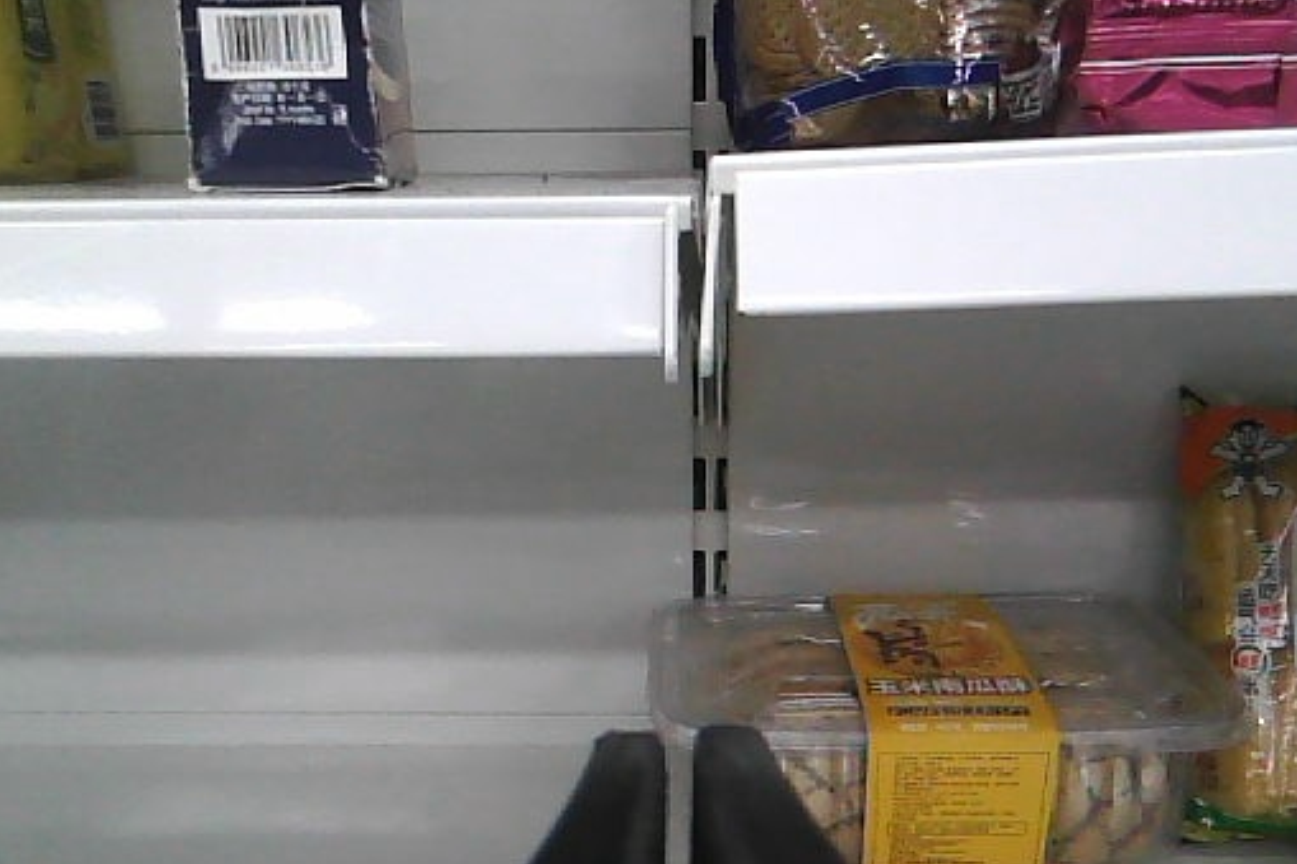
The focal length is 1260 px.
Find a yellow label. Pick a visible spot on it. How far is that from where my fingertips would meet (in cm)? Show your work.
Where the fingertips would meet: pixel (672, 823), depth ≈ 12.0 cm
Yellow label: pixel (959, 714), depth ≈ 49.2 cm
Ahead = object depth - fingertip depth = 49.2 - 12.0 = 37.2 cm
Right of the fingertips ≈ 11.2 cm
Down from the fingertips ≈ 5.0 cm
Total distance = √(ahead² + right² + down²) = √(37.2² + 11.2² + 5.0²) = 39.2 cm
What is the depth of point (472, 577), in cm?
65.1
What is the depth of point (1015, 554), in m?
0.633
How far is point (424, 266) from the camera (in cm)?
25.9
